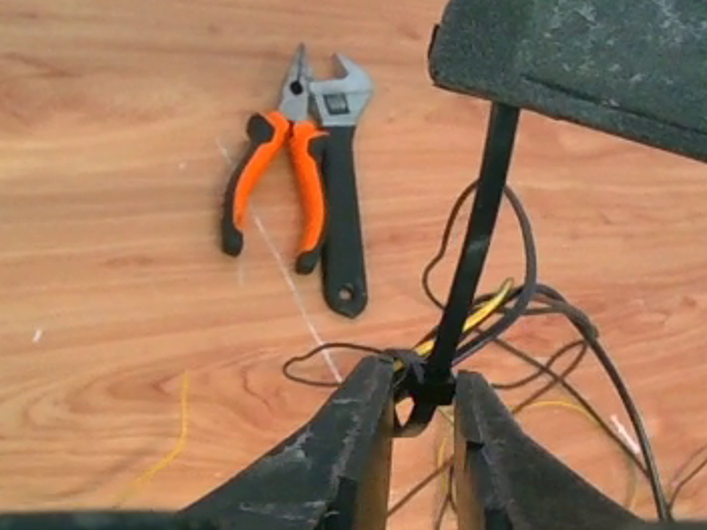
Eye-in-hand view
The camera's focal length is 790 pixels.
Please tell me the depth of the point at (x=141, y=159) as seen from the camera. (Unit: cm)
roughly 43.2 centimetres
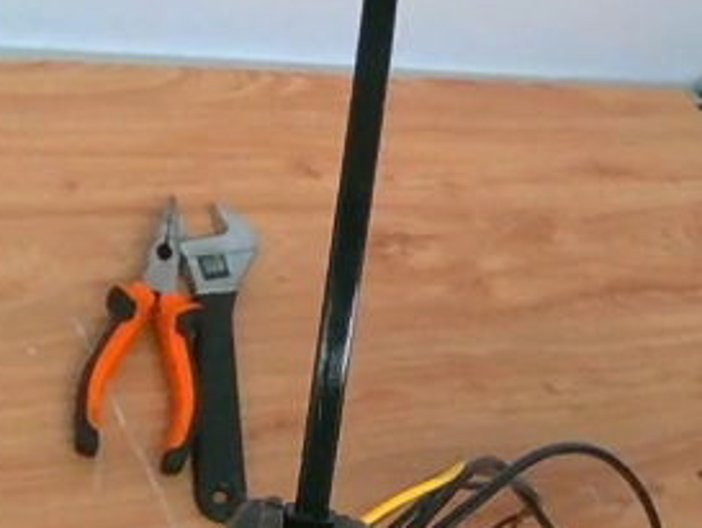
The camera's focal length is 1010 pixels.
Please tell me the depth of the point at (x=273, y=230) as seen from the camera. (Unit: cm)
roughly 58.7 centimetres
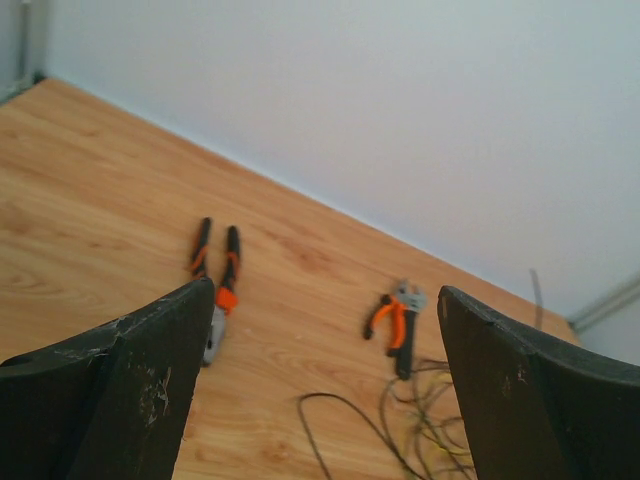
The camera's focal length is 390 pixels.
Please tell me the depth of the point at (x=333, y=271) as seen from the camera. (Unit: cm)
roughly 58.8 centimetres
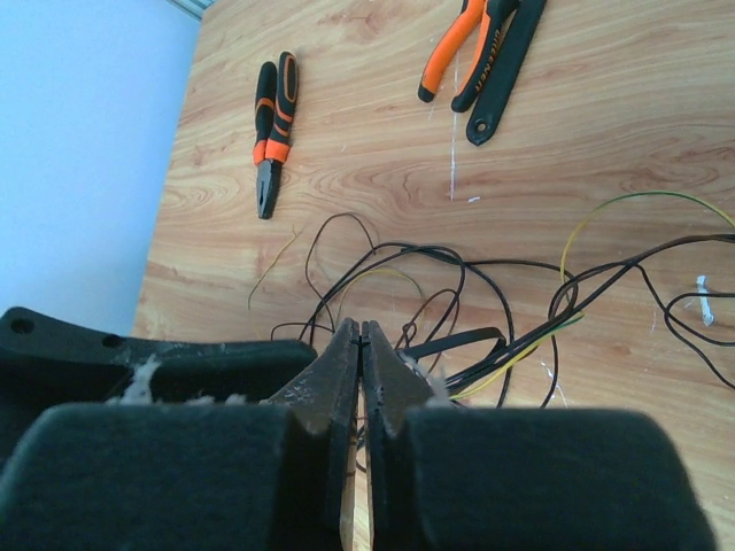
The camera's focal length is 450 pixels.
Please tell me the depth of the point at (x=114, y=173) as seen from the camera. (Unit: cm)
roughly 71.2 centimetres
